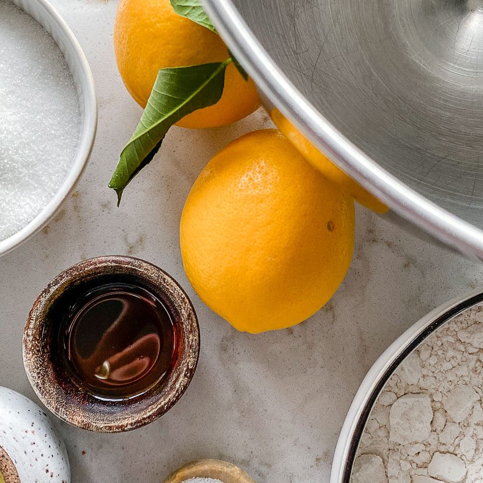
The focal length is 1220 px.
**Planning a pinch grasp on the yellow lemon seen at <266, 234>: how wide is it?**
The width across the yellow lemon seen at <266, 234> works out to 6.7 centimeters.

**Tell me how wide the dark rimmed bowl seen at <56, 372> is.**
The estimated width of the dark rimmed bowl seen at <56, 372> is 7.4 centimeters.

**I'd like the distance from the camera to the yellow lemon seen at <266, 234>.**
From the lens, the yellow lemon seen at <266, 234> is about 46.5 centimeters away.

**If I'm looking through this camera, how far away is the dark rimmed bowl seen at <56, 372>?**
In camera coordinates, the dark rimmed bowl seen at <56, 372> has a depth of 51.1 centimeters.

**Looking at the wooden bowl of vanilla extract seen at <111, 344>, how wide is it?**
The breadth of the wooden bowl of vanilla extract seen at <111, 344> is about 7.4 centimeters.

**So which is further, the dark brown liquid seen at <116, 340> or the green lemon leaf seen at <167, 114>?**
Between the green lemon leaf seen at <167, 114> and the dark brown liquid seen at <116, 340>, the one that lies farther from the camera is the dark brown liquid.

